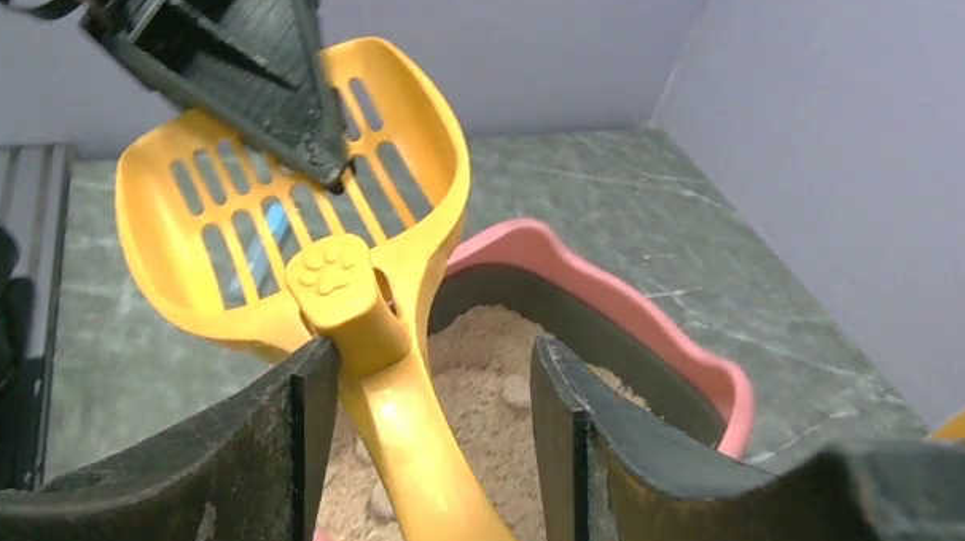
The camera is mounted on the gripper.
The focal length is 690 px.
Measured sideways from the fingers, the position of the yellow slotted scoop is 2 cm to the left.
